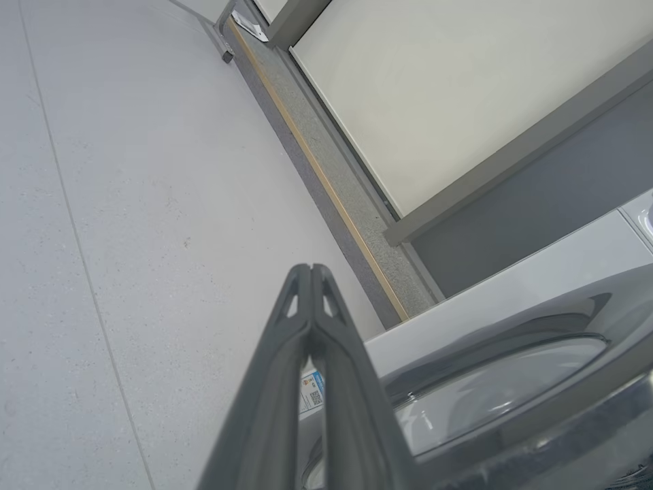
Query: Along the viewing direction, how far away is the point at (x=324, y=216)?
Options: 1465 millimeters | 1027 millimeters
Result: 1465 millimeters
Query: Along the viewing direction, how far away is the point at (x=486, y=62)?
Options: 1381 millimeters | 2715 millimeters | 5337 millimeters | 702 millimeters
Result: 1381 millimeters
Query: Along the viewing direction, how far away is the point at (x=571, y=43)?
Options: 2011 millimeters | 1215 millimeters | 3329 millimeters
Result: 1215 millimeters
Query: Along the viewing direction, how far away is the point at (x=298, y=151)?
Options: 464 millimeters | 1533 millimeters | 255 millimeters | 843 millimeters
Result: 1533 millimeters
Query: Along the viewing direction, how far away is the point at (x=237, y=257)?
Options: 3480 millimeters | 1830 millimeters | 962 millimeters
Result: 962 millimeters
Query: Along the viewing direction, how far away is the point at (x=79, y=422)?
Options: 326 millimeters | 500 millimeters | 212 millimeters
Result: 500 millimeters
